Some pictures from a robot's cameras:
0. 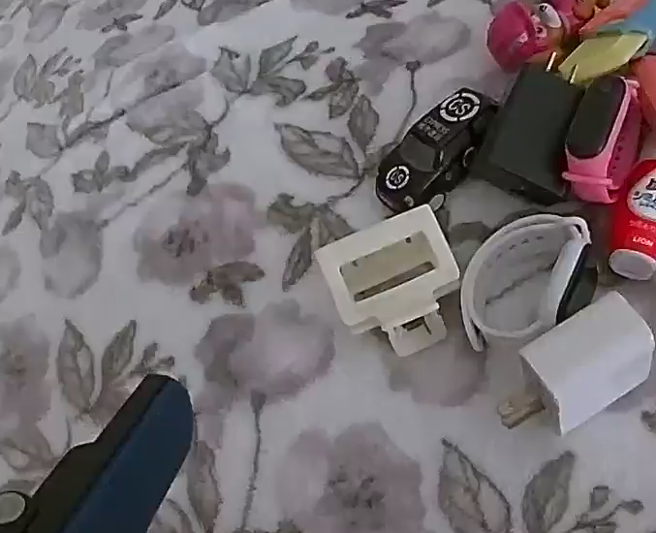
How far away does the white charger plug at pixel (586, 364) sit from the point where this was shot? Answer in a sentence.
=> The camera is 18 centimetres from the white charger plug at pixel (586, 364).
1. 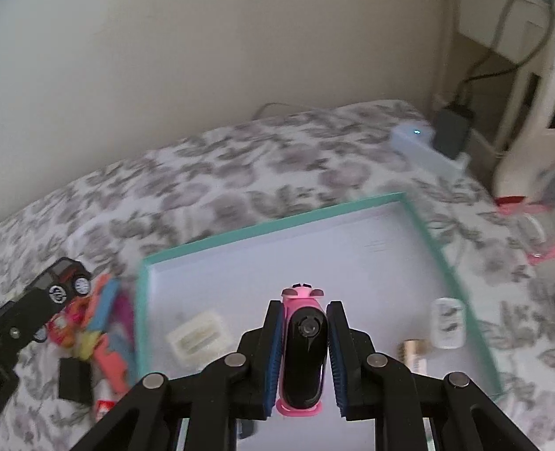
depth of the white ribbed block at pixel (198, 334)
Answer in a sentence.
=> I'd say 21 centimetres.
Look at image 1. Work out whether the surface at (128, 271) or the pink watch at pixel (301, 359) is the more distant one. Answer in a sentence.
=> The surface at (128, 271) is deeper.
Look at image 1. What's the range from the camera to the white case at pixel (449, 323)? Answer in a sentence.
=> The depth is 17 centimetres.
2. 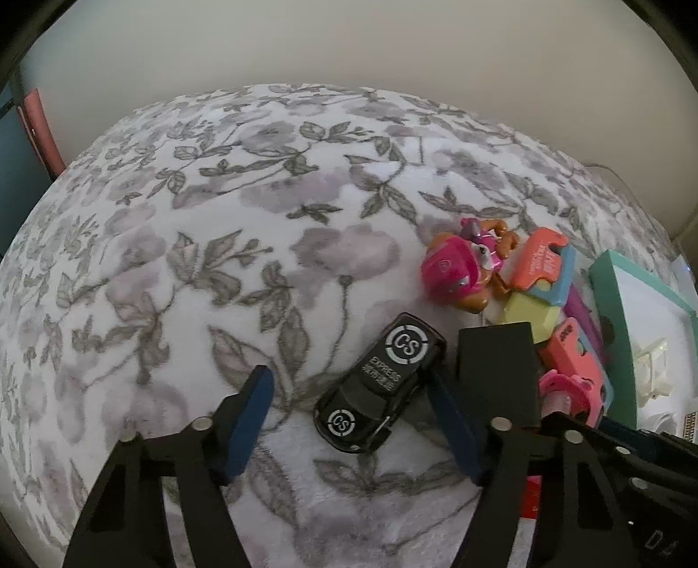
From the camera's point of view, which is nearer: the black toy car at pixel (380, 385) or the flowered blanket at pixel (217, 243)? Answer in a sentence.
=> Pretty sure it's the black toy car.
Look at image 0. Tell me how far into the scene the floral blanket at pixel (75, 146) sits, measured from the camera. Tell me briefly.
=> Approximately 37 centimetres.
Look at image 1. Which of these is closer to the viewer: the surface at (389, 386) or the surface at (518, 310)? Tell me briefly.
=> The surface at (389, 386).
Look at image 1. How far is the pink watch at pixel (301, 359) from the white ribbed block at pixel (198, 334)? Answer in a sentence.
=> It comes to 14 centimetres.
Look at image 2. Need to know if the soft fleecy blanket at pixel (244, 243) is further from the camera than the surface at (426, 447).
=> yep
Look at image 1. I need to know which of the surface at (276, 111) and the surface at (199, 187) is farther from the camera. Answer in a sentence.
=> I think the surface at (276, 111).
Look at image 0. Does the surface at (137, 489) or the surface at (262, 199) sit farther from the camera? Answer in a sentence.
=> The surface at (262, 199) lies farther out.
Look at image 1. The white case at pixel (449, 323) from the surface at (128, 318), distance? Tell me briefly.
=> 31 centimetres or so.
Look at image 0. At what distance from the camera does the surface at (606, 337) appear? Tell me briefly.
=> 18 centimetres or so.
